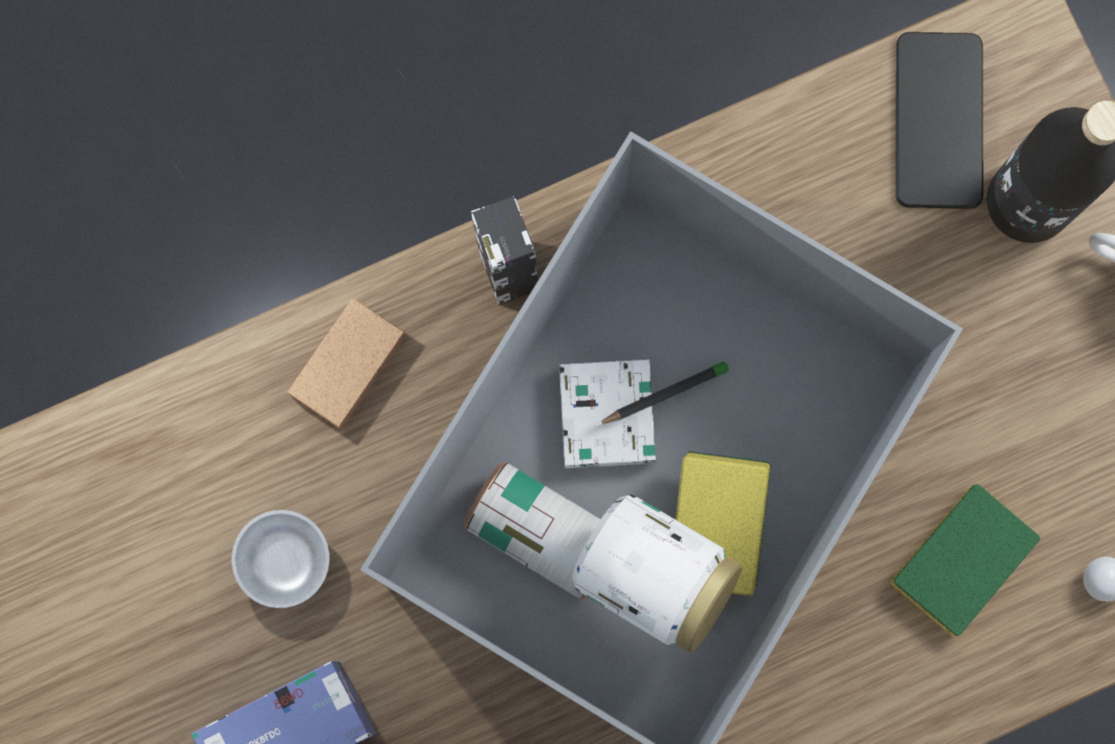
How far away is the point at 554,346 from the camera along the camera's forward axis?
2076 mm

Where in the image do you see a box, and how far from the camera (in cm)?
[598, 402], 204.1 cm

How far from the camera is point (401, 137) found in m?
2.89

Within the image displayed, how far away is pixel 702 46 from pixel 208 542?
110.5 cm

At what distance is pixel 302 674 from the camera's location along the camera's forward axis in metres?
2.04

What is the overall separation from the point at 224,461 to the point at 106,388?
0.396ft

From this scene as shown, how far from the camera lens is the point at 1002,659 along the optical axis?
2.04 m

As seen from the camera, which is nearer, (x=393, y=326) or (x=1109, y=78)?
(x=393, y=326)

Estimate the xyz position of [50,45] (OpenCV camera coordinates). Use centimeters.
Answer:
(-61.3, -39.4, 290.3)

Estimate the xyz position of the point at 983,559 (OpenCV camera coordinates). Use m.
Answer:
(0.359, 0.158, 2.028)

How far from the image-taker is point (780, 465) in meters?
2.06

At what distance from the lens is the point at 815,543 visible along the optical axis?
6.516 feet

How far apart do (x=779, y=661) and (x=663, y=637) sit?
175 mm

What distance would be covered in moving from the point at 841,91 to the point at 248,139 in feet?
3.27

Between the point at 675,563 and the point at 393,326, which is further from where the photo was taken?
the point at 393,326

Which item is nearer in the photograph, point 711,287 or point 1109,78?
point 711,287

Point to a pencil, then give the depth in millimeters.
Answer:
[666,393], 2041 millimeters

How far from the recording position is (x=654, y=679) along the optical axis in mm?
2039

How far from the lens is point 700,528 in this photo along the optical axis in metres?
2.00
